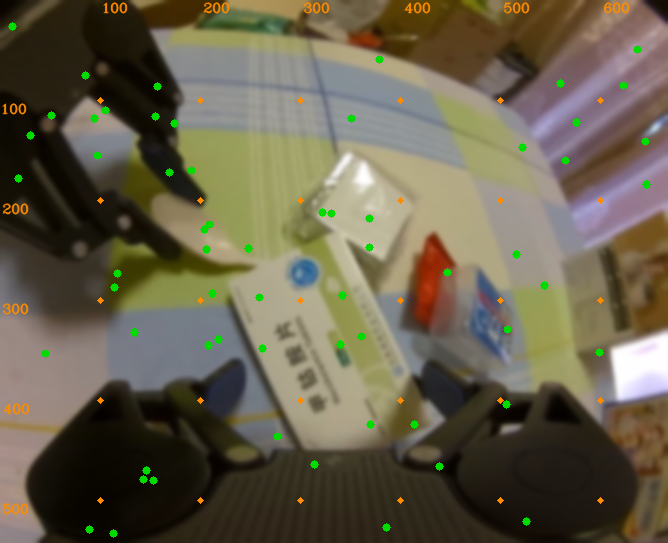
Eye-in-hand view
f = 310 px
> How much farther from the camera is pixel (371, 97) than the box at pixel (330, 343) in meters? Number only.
0.143
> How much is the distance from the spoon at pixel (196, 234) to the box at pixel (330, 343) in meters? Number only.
0.096
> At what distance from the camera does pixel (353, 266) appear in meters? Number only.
0.157
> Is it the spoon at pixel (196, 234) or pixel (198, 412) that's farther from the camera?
spoon at pixel (196, 234)
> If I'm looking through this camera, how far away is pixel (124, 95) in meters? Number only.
0.098
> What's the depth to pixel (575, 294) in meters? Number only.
0.313
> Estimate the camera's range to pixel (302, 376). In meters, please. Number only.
0.147
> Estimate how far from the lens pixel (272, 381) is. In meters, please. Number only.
0.149
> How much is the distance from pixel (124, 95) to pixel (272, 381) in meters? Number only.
0.157
